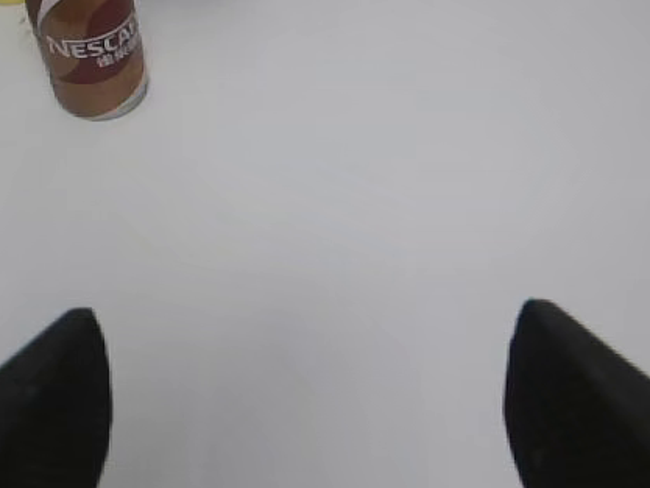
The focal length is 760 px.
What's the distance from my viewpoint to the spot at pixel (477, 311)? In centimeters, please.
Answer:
Approx. 37.8 cm.
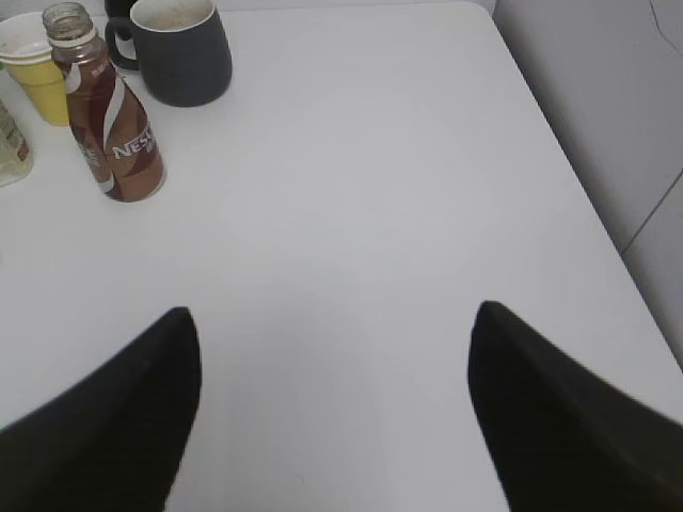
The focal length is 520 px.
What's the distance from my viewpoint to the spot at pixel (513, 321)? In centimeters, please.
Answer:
Approx. 10.7 cm.
